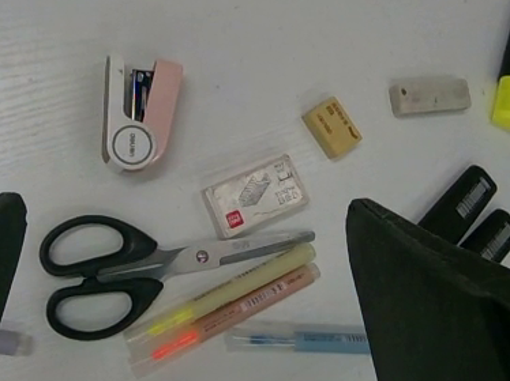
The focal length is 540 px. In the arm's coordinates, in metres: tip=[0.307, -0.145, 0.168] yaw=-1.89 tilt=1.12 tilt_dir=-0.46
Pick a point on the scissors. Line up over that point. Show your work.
Scissors: pixel (132, 272)
Spot straight below the gripper: (118, 233)
Gap right in the image ≈ 0.009 m
Gap up in the image ≈ -0.020 m
Image right, in the arm's axes = (cos(yaw), sin(yaw)) = (cos(-1.89), sin(-1.89)) = (-0.314, -0.949)
Image up, in the arm's axes = (-sin(yaw), cos(yaw)) = (0.949, -0.314)
Move = gap right × image right + gap up × image up = 0.009 × (-0.314, -0.949) + (-0.020) × (0.949, -0.314) = (-0.022, -0.002) m
New position = tip + move = (0.307, -0.145) + (-0.022, -0.002) = (0.285, -0.147) m
Length of the move = √((-0.022)² + (-0.002)²) = 0.022 m
Lined up to begin with (within 0.02 m)? 0.022 ≥ 0.02, so no
